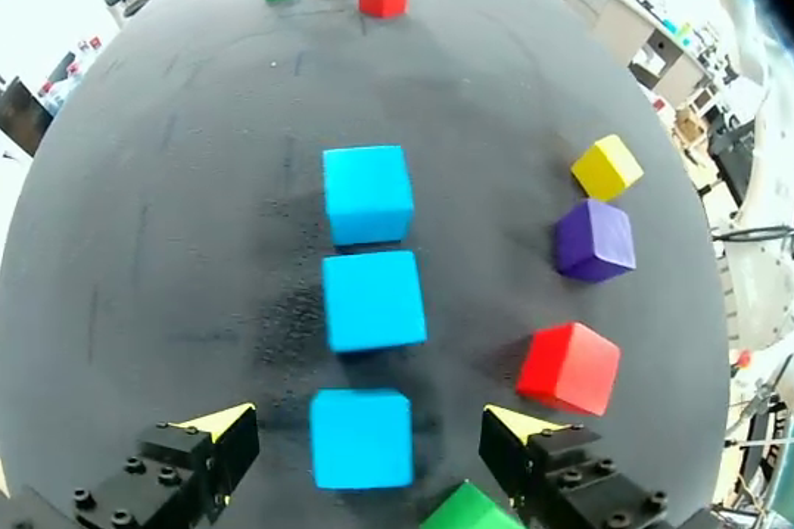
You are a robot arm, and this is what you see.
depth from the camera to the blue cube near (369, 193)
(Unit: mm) Estimated at 107 mm.
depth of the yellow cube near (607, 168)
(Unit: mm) Estimated at 124 mm.
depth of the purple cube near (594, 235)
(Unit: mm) Estimated at 107 mm.
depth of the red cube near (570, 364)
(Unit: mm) Estimated at 95 mm.
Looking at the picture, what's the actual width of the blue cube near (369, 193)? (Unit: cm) About 3 cm across.
